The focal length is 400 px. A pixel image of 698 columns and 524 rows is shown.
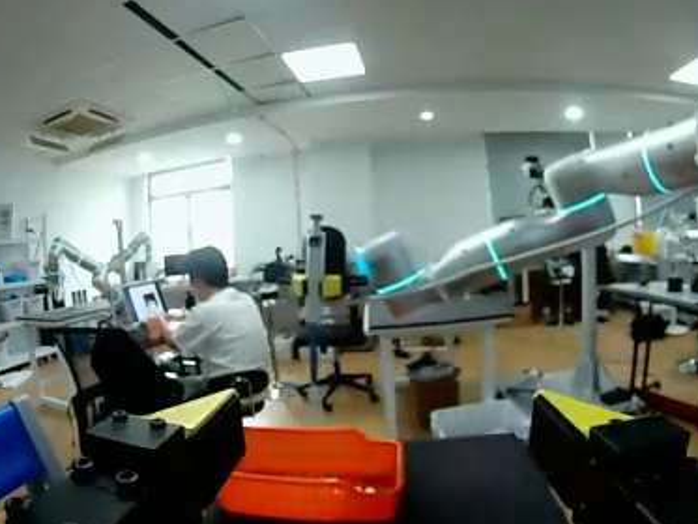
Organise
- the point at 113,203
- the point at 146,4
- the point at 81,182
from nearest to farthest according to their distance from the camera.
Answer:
the point at 146,4 → the point at 81,182 → the point at 113,203

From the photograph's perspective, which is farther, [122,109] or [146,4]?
[122,109]

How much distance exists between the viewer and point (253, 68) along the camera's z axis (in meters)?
2.949

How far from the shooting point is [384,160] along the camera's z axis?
5.245 metres

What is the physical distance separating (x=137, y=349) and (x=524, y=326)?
4265 millimetres

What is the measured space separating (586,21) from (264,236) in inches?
180.75

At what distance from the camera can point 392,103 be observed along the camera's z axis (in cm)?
386.0

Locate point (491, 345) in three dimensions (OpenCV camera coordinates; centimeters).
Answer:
(69.8, 41.8, 185.4)

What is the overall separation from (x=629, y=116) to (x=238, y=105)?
4.783 meters

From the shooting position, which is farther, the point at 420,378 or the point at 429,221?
the point at 429,221

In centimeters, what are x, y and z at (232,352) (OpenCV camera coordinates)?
(-54.5, 42.3, 177.4)

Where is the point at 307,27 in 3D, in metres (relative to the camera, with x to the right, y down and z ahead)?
(-0.313, -1.601, 2.378)

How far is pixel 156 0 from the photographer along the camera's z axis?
174.6 centimetres

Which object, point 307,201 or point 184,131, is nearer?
point 184,131

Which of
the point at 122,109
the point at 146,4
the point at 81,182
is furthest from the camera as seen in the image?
the point at 81,182

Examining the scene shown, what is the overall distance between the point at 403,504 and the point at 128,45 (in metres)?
2.978

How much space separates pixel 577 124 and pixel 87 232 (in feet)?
22.920

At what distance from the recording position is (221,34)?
2316 mm

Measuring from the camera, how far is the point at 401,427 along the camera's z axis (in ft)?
7.340

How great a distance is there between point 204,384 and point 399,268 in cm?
147.9

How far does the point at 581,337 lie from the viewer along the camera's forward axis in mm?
3571

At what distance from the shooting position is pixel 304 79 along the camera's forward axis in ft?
10.565

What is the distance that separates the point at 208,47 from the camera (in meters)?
2.470
